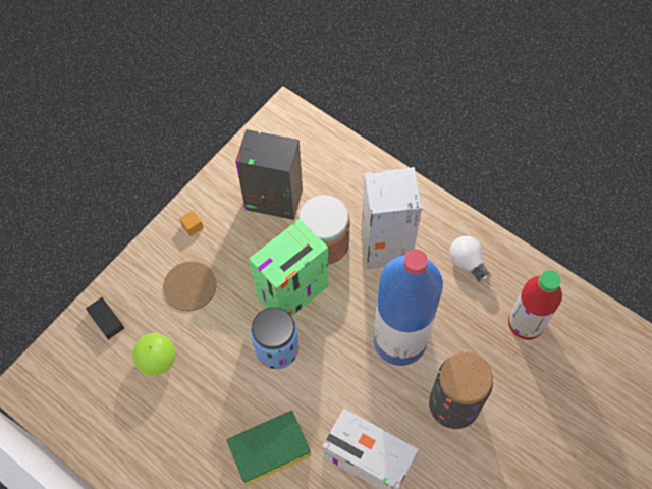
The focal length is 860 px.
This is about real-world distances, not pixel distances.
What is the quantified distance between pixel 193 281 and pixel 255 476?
34.8 centimetres

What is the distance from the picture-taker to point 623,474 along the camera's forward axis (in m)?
1.31

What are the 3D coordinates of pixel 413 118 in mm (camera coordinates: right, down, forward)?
(263, -381, 2610)

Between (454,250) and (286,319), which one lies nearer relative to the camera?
(286,319)

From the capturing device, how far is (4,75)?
269.5 cm

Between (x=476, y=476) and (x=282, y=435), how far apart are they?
0.30 metres

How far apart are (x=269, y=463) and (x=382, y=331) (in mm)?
259

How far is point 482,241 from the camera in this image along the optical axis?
148.0cm

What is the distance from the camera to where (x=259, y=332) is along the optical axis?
4.272ft

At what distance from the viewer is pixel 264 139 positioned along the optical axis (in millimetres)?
1381

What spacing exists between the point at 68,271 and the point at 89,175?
1.010ft

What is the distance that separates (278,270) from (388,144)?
134.6 centimetres

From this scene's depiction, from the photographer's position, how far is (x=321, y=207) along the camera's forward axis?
1.40m

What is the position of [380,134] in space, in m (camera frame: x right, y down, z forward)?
(0.163, -0.328, 2.586)

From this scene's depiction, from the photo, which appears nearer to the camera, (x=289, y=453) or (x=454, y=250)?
(x=289, y=453)

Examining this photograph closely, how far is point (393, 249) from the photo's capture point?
4.591 feet

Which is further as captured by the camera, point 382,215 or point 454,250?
point 454,250

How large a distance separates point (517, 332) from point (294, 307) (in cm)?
36.1

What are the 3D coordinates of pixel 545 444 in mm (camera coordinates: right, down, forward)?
(338, 308, 1328)

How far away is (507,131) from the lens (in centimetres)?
258.6

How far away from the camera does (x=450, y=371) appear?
1226mm
